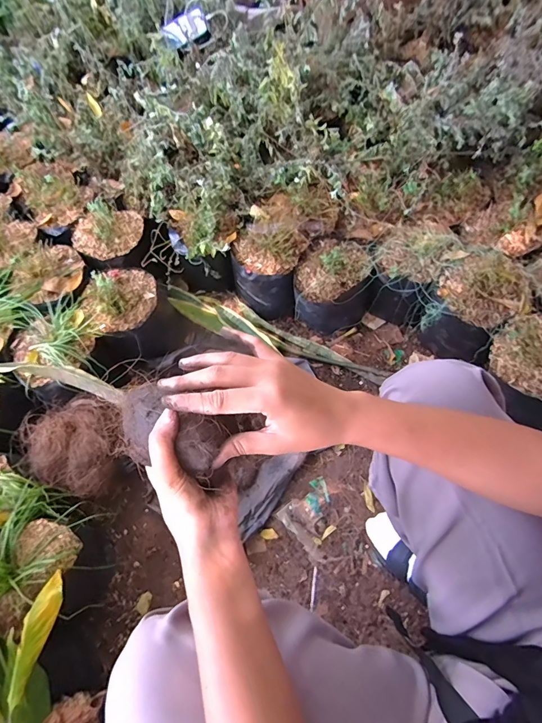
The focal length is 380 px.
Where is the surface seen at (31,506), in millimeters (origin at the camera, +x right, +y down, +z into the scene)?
(-379, 230, 597)

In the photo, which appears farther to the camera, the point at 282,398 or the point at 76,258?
the point at 76,258

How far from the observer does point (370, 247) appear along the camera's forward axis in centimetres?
73.7

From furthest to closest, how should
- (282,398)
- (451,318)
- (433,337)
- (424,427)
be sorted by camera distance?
1. (433,337)
2. (451,318)
3. (424,427)
4. (282,398)

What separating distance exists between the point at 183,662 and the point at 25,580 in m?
0.361

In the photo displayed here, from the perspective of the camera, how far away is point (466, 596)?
0.382m

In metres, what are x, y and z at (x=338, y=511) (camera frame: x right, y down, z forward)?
(0.125, 0.277, 0.697)

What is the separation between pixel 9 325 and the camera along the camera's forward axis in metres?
0.707

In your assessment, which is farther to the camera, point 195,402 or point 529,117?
point 529,117

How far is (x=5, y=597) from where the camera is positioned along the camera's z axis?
542 mm

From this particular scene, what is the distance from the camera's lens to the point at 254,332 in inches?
32.69

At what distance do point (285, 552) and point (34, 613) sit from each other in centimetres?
38.4

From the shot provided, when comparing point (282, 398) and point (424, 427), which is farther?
point (424, 427)

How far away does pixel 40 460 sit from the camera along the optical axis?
632mm

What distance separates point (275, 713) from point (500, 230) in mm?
764

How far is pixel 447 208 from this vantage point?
74.1 centimetres

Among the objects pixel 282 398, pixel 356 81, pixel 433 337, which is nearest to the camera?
pixel 282 398

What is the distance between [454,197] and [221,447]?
0.710m

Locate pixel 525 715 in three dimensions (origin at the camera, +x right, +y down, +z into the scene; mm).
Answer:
(162, 226, 241)

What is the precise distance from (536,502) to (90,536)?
2.240 ft

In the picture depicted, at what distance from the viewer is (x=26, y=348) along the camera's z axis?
68.1 cm

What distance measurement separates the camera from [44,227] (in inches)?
32.55

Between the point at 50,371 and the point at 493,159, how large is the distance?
848mm
